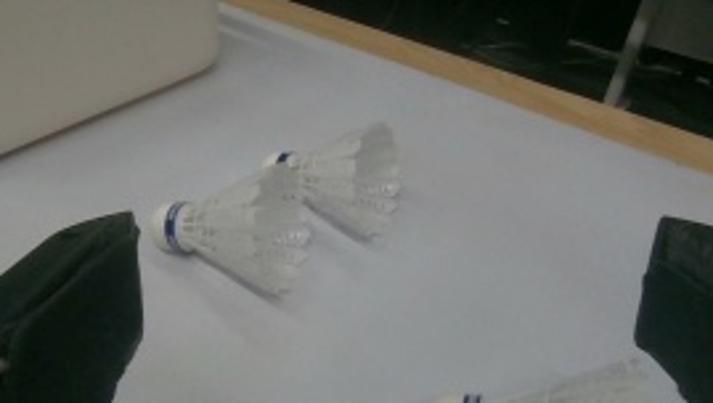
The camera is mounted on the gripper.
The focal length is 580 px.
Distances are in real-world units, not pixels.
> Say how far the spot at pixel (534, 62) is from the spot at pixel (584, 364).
approximately 188.9 centimeters
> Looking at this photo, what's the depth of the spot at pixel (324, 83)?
approximately 47.5 centimeters
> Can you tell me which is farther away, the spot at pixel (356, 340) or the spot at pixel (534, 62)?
the spot at pixel (534, 62)
